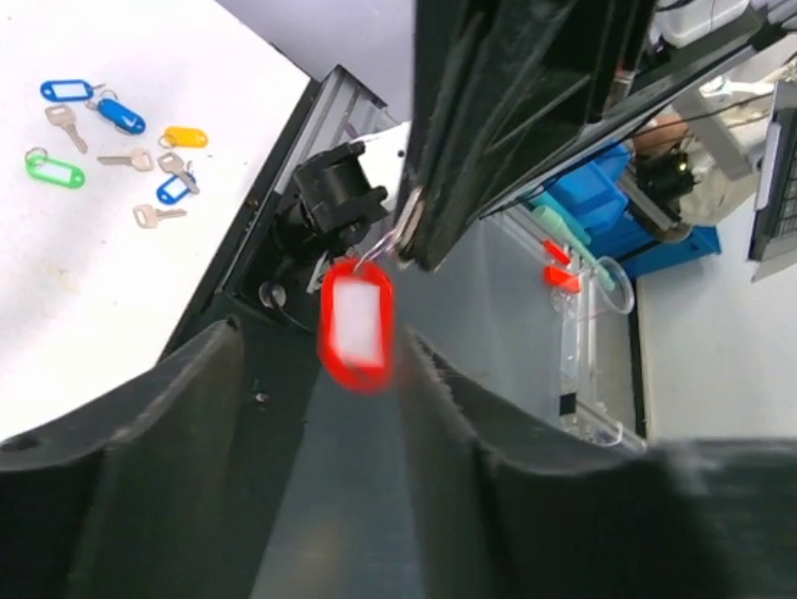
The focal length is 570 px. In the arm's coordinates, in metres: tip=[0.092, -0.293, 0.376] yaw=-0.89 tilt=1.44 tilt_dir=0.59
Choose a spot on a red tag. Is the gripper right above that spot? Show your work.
Red tag: pixel (357, 295)
Spot straight below the gripper: (45, 494)
Offset right in the image ~ 0.020 m
Offset up in the image ~ 0.020 m
Image right, in the arm's axes = (cos(yaw), sin(yaw)) = (cos(-0.89), sin(-0.89)) = (0.629, -0.777)
Image up, in the arm's axes = (-sin(yaw), cos(yaw)) = (0.777, 0.629)
Move = offset right * image right + offset up * image up = 0.020 * (0.629, -0.777) + 0.020 * (0.777, 0.629) = (0.028, -0.003) m
New position = tip + move = (0.092, -0.293) + (0.028, -0.003) = (0.120, -0.296) m
Length of the move = sqrt(0.028**2 + (-0.003)**2) = 0.028 m
Lined up (within 0.02 m)? 0.028 >= 0.02, so no
